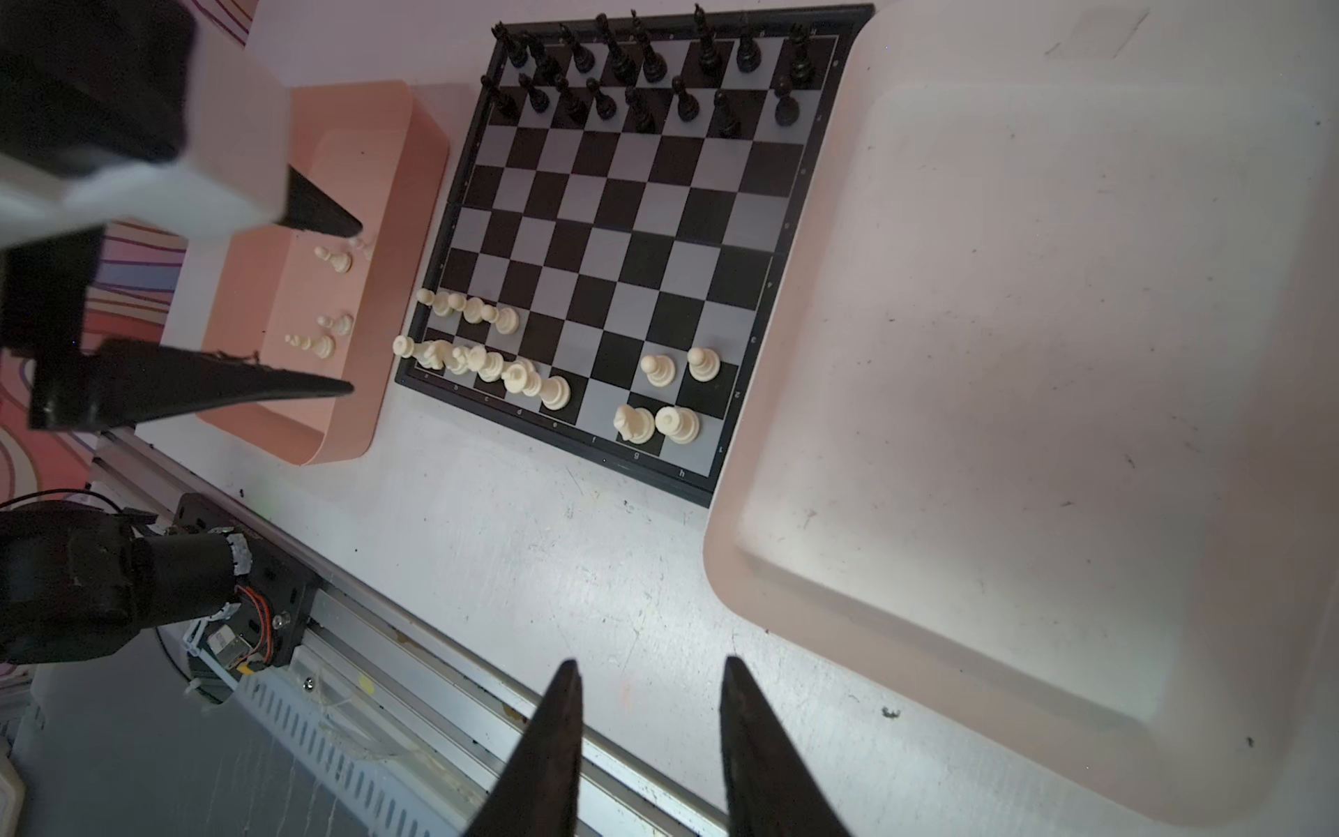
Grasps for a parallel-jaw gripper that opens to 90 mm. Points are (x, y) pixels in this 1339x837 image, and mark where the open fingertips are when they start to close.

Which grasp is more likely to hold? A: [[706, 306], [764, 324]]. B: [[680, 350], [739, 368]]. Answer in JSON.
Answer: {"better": "B", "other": "misses"}

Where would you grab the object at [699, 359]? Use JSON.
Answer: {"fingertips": [[698, 392], [713, 337]]}

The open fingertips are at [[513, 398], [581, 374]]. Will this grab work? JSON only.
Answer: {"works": true}

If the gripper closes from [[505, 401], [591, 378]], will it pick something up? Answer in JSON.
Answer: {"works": true}

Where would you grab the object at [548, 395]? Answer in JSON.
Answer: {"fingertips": [[540, 419], [557, 358]]}

